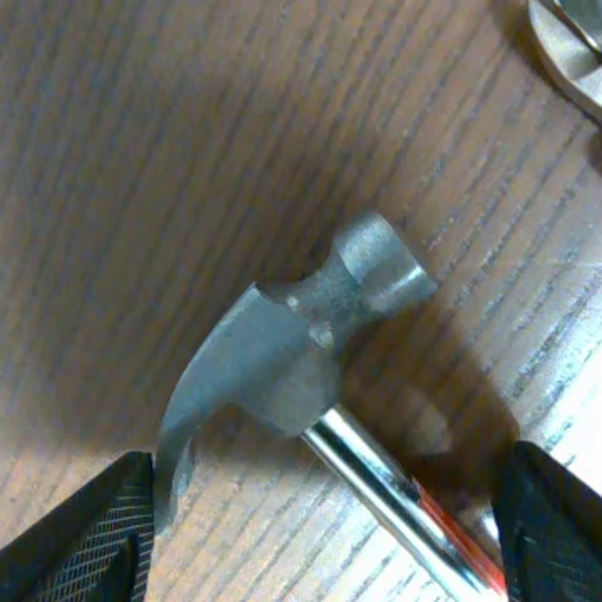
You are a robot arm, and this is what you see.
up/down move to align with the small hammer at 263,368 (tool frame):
2.6cm up
